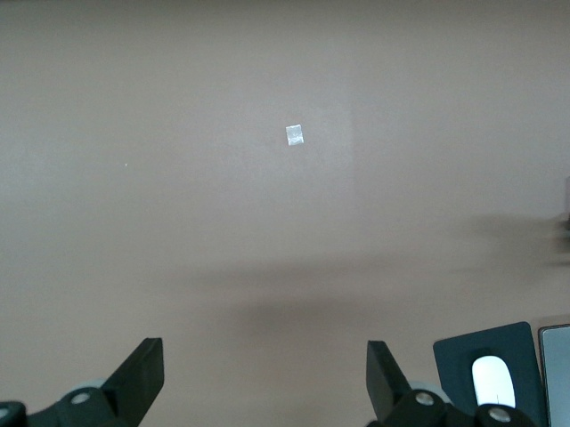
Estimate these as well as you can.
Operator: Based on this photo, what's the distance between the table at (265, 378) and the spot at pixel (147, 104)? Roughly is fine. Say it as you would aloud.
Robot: Forty-nine centimetres
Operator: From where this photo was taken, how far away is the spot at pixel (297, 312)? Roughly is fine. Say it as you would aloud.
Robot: Fifty-seven centimetres
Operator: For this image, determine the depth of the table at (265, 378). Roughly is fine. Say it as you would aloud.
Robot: Fifty-eight centimetres
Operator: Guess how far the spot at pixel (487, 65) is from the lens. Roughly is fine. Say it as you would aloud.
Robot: Fifty-three centimetres
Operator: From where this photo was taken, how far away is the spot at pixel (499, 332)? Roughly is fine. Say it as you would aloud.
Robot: Fifty-six centimetres
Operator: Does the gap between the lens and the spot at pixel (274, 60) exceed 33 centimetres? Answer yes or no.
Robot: Yes
